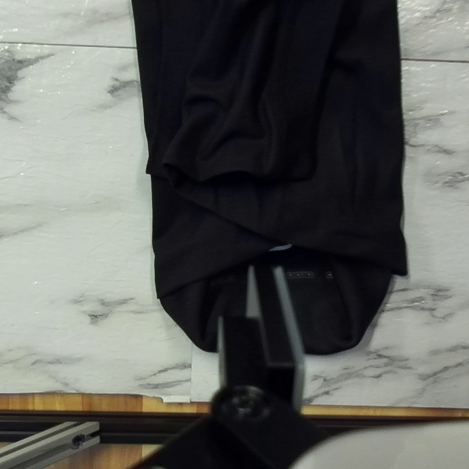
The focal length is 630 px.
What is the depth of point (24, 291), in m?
0.498
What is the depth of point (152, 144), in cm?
46.1
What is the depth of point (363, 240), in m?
0.458
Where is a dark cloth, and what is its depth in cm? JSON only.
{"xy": [265, 26], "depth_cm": 41.4}
